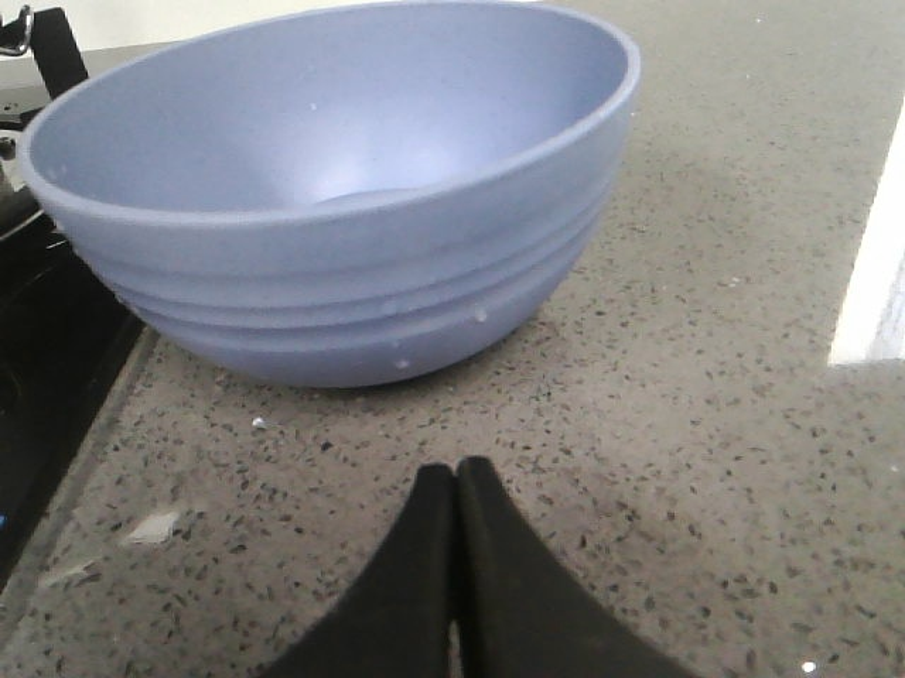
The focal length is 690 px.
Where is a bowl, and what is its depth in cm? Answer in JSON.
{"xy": [334, 236], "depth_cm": 11.9}
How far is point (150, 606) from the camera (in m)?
0.14
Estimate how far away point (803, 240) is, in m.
0.23
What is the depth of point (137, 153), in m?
0.20
